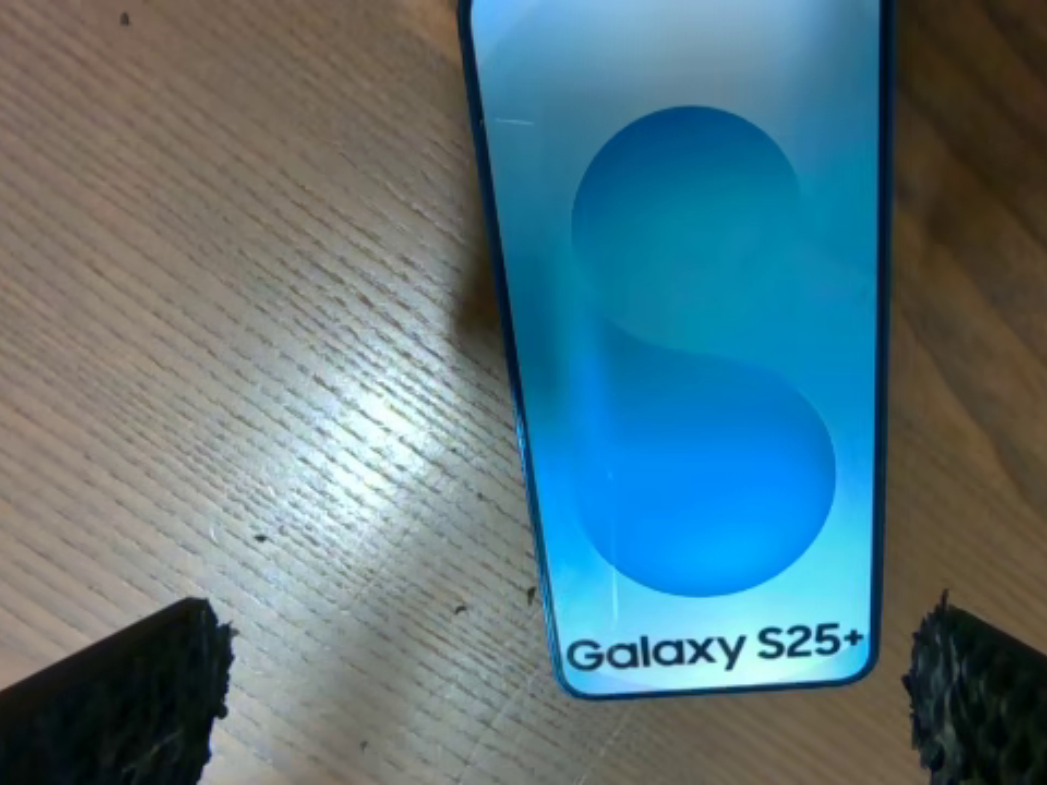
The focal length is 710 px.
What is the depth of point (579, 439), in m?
0.148
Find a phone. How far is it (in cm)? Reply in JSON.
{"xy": [683, 116], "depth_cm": 12.8}
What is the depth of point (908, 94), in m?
0.135
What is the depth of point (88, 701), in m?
0.070
